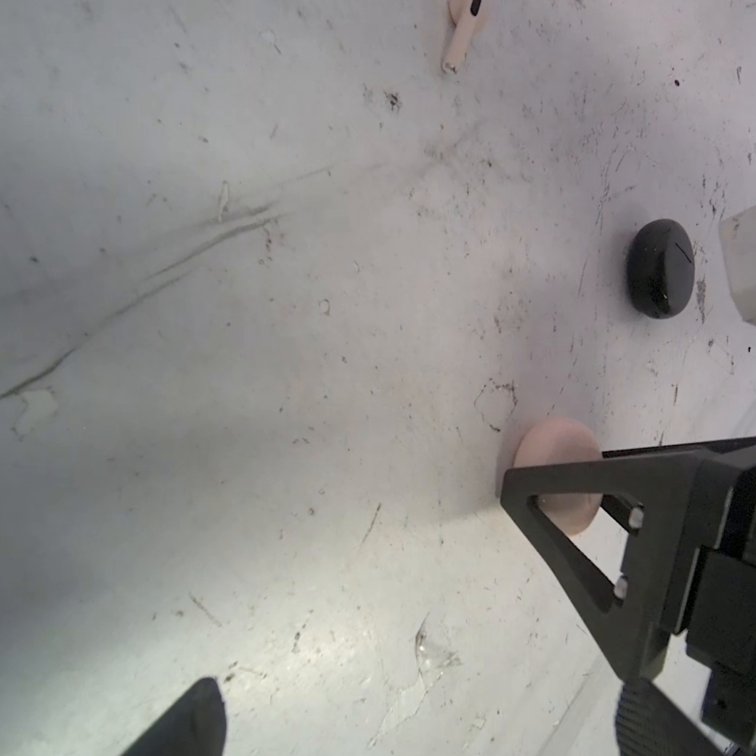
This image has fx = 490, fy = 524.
Give the lateral move that would center the gripper on the black case at pixel <661, 267>.
A. left by 120 mm B. right by 120 mm
B. right by 120 mm
wrist camera vertical offset from the gripper axis to the black case at pixel <661, 267>
A. down by 43 mm B. up by 43 mm
B. up by 43 mm
Find the gripper-frame vertical offset from the pointing axis to the pale earbud at pixel <457, 37>.
A. down by 127 mm B. up by 127 mm
B. up by 127 mm
From the fingertips, how far forward (along the gripper axis) is the black case at pixel <661, 267>?
A. 742 mm B. 104 mm C. 386 mm D. 200 mm
D. 200 mm
Looking down the gripper's axis, how far ahead of the tips is the pale earbud at pixel <457, 37>?
A. 288 mm B. 157 mm
B. 157 mm
